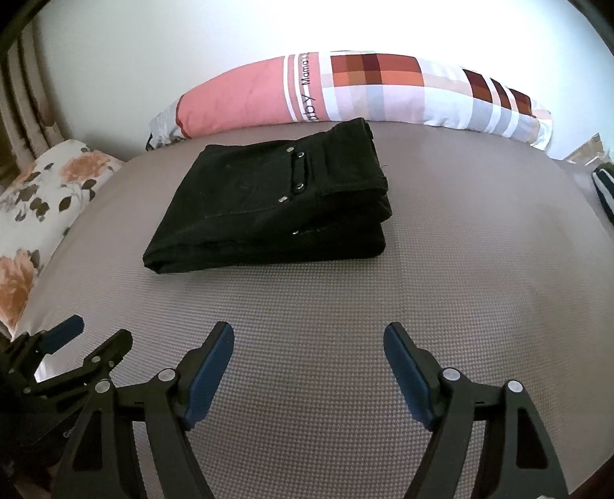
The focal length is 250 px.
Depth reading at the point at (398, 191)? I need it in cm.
~28.6 cm
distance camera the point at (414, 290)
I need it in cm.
~19.3 cm
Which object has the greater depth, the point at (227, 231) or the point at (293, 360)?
the point at (227, 231)
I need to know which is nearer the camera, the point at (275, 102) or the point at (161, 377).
the point at (161, 377)
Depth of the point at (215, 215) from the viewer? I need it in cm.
~23.7 cm
